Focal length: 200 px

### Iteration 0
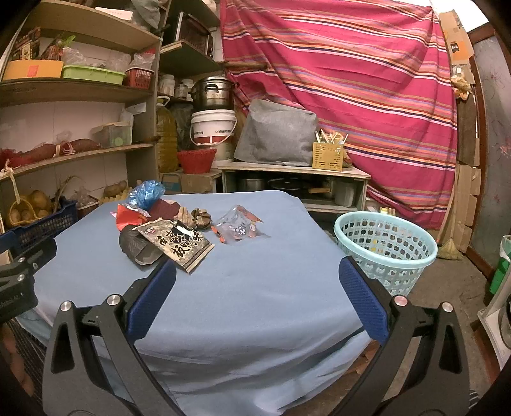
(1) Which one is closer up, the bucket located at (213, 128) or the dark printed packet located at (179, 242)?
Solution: The dark printed packet.
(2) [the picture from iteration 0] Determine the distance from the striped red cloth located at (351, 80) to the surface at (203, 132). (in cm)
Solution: 104.9 centimetres.

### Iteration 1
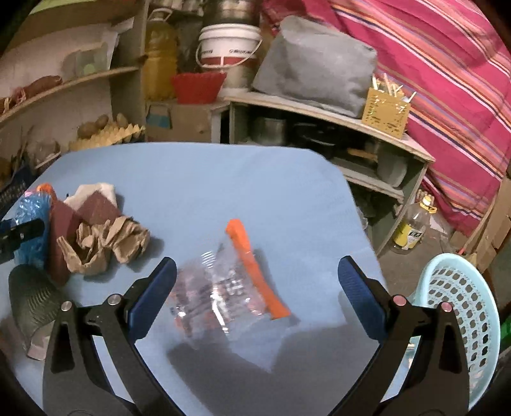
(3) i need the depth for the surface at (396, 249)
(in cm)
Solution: 84.3 centimetres.
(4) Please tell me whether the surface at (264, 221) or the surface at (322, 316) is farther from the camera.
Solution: The surface at (264, 221).
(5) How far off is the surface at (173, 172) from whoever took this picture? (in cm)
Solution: 30.8 centimetres.

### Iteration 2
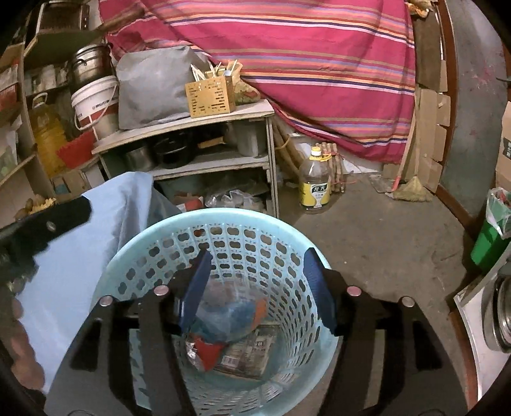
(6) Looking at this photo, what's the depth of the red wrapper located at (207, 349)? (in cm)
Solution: 26.0 centimetres.
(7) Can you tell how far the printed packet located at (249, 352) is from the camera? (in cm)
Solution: 26.4 centimetres.
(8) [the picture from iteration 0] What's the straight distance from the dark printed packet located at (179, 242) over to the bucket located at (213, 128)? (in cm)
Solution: 99.3 centimetres.
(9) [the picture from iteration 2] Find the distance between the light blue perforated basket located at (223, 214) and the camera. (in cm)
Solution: 25.6 centimetres.

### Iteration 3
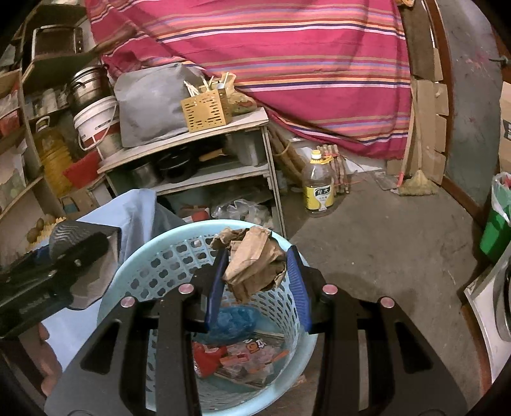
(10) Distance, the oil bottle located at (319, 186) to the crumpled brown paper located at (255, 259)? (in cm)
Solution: 88.1 centimetres.
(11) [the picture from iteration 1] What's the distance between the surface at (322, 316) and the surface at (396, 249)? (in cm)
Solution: 100.1 centimetres.
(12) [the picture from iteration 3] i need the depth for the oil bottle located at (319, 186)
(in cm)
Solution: 92.0 centimetres.
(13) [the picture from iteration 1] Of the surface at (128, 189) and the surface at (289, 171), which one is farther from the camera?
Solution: The surface at (289, 171).
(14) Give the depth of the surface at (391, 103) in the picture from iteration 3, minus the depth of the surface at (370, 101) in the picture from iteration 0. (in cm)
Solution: -16.2 centimetres.
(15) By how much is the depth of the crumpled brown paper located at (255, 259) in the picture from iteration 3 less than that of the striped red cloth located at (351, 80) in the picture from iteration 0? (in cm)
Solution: 91.0 centimetres.
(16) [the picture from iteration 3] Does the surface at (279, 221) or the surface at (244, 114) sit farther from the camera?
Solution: The surface at (279, 221).
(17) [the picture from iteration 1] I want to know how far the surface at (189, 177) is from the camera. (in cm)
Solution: 30.0 centimetres.
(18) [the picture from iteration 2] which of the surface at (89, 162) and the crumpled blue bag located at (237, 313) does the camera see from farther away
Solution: The surface at (89, 162).
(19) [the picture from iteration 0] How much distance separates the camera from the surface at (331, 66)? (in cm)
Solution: 101.4 centimetres.
